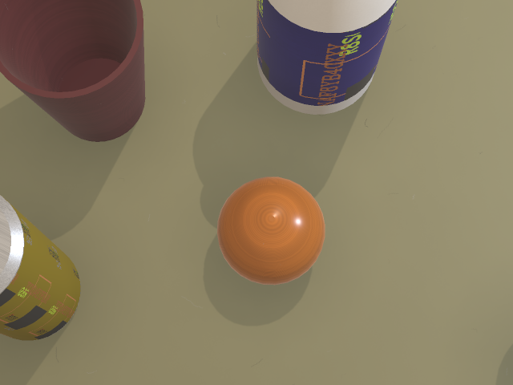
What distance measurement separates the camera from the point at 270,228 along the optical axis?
18.04 inches

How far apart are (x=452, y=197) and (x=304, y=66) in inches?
4.74

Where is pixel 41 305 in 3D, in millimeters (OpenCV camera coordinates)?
(-100, 52, 435)

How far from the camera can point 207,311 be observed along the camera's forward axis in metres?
0.504

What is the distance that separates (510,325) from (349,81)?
0.157 m

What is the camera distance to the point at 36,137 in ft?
1.735

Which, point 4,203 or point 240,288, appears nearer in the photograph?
point 4,203

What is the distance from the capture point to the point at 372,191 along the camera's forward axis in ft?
1.708

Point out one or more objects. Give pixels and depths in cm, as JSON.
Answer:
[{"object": "cup", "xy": [78, 61], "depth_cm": 53.3}]

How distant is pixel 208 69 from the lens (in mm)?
539

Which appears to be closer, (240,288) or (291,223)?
(291,223)

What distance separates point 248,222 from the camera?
461 millimetres

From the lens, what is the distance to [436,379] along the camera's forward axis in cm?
49.5

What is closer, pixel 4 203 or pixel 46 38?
pixel 4 203

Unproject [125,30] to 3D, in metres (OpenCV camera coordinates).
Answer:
(-0.069, -0.085, 0.490)

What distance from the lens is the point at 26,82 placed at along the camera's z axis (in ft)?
1.546

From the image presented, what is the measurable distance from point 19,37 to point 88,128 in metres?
0.059

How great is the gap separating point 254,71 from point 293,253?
0.127 m
